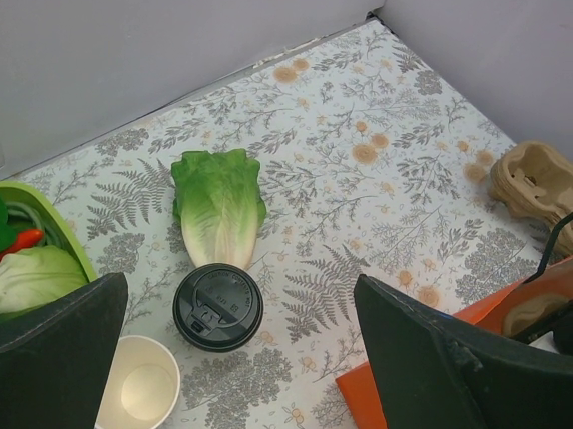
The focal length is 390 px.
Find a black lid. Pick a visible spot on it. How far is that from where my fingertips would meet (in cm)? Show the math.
Where the fingertips would meet: at (240, 284), depth ~ 14.9 cm
Black lid: at (217, 307), depth ~ 38.3 cm
Forward = object depth - fingertip depth = 38.3 - 14.9 = 23.4 cm
Right of the fingertips ~ -2.5 cm
Down from the fingertips ~ 5.1 cm
Straight-line distance = sqrt(forward**2 + right**2 + down**2) = sqrt(23.4**2 + (-2.5)**2 + 5.1**2) = 24.1 cm
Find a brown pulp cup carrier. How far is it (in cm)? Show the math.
Position in the image: (531, 178)
Edges: (510, 213), (561, 156)
Size in the image = sqrt((561 - 510)**2 + (213 - 156)**2) = 76 px
Physical size ~ 10.9 cm
Depth = focal length * physical size / size in the image = 390 * 10.9 / 76 = 55.9 cm
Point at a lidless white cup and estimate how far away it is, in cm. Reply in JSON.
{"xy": [144, 380], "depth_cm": 44.5}
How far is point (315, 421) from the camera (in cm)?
45.3
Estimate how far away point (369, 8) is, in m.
0.777
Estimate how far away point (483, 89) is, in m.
0.702
